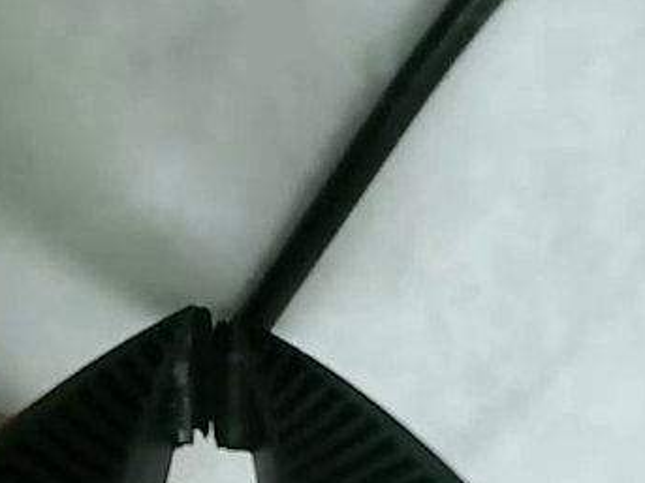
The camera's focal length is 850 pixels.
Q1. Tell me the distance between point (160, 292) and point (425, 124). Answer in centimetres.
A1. 4.7

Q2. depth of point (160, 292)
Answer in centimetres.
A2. 12.4

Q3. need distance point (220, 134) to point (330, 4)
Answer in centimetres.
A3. 2.3

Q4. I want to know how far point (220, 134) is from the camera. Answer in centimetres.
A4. 10.9

